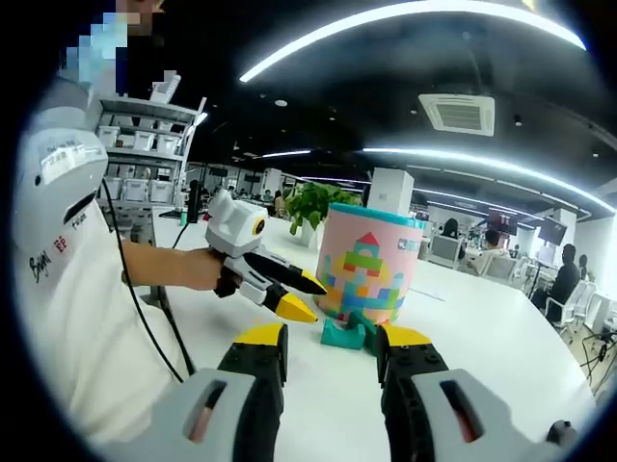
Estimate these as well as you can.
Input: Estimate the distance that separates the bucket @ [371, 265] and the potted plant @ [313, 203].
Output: 52.6 cm
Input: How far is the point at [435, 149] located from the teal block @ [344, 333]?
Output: 416.8 cm
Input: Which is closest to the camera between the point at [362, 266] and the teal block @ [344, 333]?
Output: the teal block @ [344, 333]
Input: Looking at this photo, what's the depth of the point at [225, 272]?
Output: 23.8 cm
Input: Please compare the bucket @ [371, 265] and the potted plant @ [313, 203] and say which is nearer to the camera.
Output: the bucket
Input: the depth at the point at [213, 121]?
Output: 380.9 cm
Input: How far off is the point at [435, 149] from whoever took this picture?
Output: 331.7 cm
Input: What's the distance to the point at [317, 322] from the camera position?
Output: 32.4 cm
